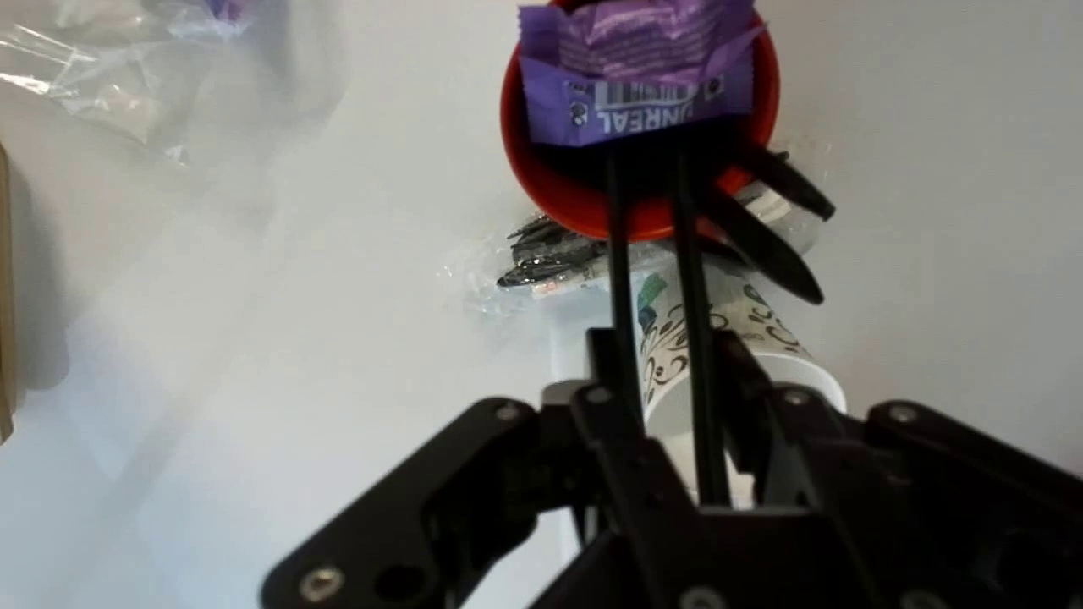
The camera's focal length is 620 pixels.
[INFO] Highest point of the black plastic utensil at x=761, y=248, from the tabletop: 5.5 inches
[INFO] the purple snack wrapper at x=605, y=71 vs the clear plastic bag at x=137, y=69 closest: The purple snack wrapper
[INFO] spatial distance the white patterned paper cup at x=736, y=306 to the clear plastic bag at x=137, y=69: 11.5 inches
